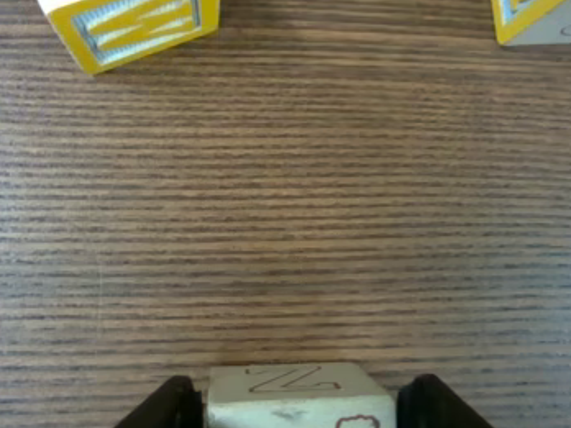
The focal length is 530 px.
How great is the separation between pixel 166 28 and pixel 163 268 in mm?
48

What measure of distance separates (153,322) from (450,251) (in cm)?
6.7

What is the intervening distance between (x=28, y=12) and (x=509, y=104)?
0.356ft

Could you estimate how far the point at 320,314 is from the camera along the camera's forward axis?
0.115 meters

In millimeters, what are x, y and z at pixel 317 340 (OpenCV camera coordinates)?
(7, 27, 114)

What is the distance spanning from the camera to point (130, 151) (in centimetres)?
11.3

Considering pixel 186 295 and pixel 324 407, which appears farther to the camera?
pixel 186 295

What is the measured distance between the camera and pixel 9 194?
0.110 metres

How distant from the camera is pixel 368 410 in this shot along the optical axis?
0.084m

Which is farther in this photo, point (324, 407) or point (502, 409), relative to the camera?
point (502, 409)

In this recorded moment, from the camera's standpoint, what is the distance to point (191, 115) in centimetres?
11.5

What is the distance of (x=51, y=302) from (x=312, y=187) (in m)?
0.059

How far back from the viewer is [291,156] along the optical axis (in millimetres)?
117

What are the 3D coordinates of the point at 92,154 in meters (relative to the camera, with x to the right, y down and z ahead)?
(-0.040, -0.012, 0.112)

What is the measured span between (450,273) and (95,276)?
0.076 m

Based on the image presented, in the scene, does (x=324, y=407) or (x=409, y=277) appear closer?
(x=324, y=407)

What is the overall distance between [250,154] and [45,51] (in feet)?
0.156

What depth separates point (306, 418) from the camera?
0.083 m

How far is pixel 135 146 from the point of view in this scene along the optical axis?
0.372 ft

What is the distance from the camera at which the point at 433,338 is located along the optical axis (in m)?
0.117

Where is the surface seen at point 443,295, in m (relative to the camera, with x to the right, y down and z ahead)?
(0.036, 0.018, 0.118)
